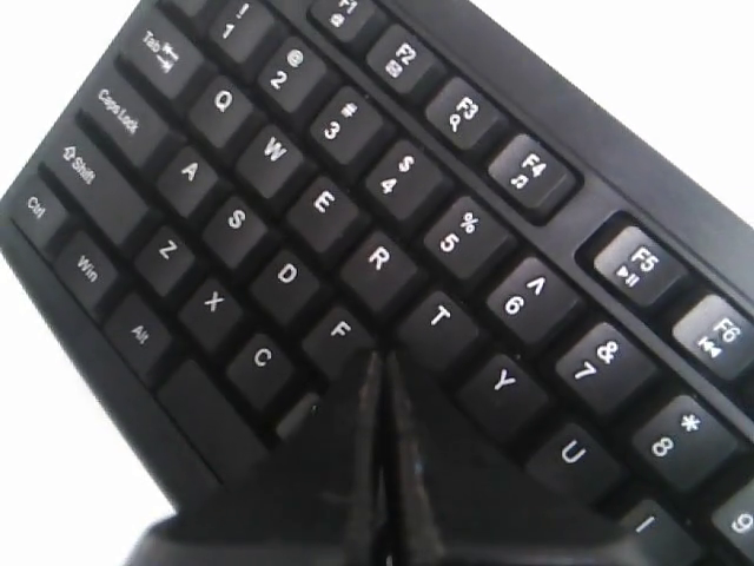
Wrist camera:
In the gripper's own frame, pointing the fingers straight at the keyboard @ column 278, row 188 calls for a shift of 2.5 cm to the left and 4.0 cm up.
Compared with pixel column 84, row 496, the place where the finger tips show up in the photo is higher.
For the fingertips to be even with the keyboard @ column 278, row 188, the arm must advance 3.9 cm.
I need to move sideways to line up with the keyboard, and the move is 2.5 cm to the left.
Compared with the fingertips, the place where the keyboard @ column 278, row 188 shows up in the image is higher.
